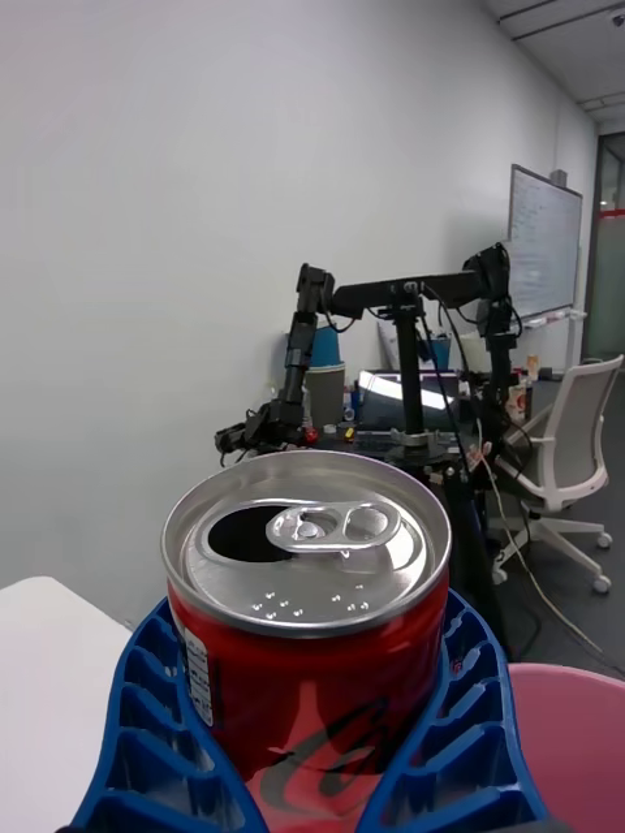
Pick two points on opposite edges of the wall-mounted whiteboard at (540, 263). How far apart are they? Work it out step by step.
Real size: about 88.9 cm
Edges: (536, 315), (547, 180)
Size in pixels = sqrt((547 - 536)^2 + (315 - 180)^2) = 135 px
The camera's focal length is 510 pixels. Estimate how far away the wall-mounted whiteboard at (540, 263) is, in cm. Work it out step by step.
Depth = focal length * real size / size in pixels = 510 * 88.9 / 135 = 335.8 cm
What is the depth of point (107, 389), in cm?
148.0
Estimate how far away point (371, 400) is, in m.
1.862
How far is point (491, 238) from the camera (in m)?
3.543
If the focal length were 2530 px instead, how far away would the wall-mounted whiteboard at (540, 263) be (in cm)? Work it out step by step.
Depth = focal length * real size / size in pixels = 2530 * 88.9 / 135 = 1666.1 cm
